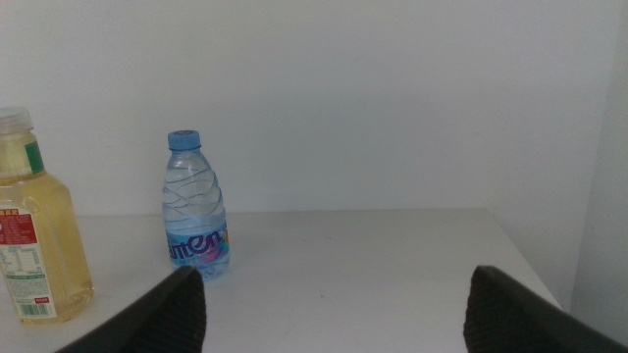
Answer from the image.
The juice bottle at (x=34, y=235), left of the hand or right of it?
My answer: left.
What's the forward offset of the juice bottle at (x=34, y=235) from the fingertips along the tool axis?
Approximately 24.4 centimeters.
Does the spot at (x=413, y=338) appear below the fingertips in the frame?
Yes.
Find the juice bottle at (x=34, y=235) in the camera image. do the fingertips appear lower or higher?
In the camera image, the fingertips appear lower than the juice bottle at (x=34, y=235).
